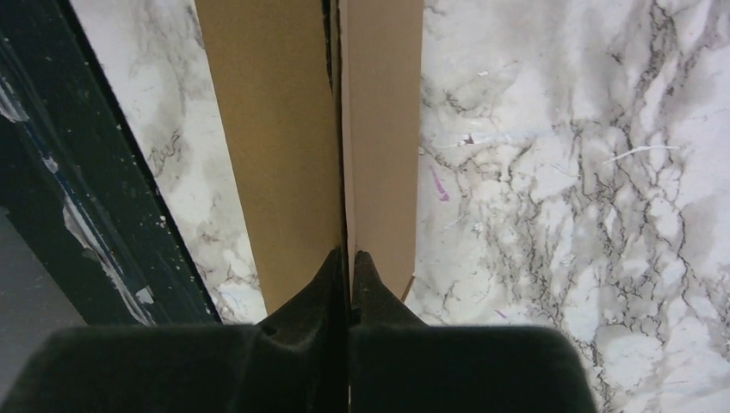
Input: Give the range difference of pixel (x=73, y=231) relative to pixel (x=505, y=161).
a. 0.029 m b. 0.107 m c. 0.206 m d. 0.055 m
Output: d
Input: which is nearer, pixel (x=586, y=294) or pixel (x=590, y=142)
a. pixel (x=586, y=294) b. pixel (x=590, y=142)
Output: b
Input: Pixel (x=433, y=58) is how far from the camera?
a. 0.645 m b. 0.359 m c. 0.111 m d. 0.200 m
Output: d
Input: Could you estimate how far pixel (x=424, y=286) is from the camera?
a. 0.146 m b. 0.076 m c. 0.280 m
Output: c
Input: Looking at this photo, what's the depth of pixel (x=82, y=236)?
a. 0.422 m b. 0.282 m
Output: b
